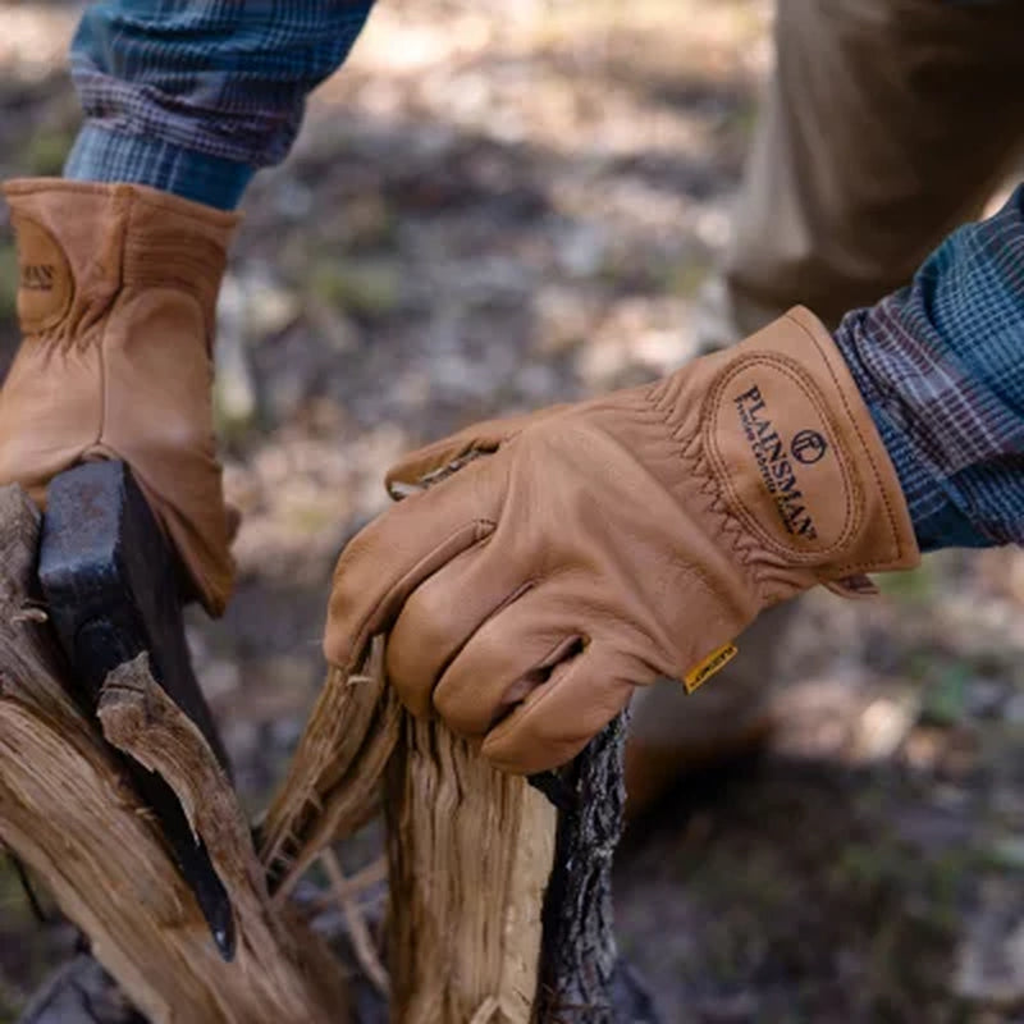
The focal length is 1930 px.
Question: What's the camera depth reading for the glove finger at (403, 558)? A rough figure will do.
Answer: Relative to the camera, the glove finger at (403, 558) sits at a depth of 679 millimeters.

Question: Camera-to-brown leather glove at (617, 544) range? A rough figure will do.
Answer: In camera coordinates, the brown leather glove at (617, 544) has a depth of 680 millimeters.

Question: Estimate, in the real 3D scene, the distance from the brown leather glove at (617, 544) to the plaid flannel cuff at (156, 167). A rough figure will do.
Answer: Measured in 3D, the distance from the brown leather glove at (617, 544) to the plaid flannel cuff at (156, 167) is 273 millimeters.

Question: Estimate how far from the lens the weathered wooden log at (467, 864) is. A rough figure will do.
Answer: From the lens, the weathered wooden log at (467, 864) is about 759 millimeters away.

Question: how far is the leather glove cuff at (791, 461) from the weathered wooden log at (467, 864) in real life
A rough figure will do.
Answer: distance from the weathered wooden log at (467, 864) to the leather glove cuff at (791, 461) is roughly 208 millimeters

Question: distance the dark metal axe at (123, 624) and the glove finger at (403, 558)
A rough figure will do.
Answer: A string stretched from the dark metal axe at (123, 624) to the glove finger at (403, 558) would measure 102 millimeters.

